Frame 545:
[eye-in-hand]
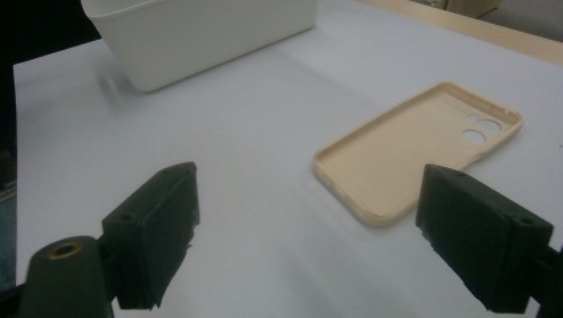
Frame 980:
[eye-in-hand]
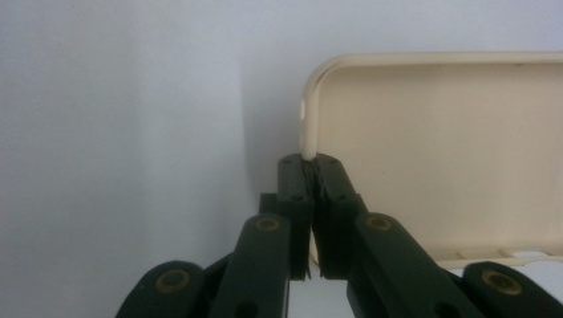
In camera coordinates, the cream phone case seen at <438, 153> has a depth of 11cm.
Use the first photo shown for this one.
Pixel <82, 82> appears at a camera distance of 37cm.
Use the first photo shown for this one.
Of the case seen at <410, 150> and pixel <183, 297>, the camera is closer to pixel <183, 297>.
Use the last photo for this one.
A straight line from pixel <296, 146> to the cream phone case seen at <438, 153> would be 6cm long.
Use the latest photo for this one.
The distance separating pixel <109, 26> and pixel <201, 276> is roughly 11cm.
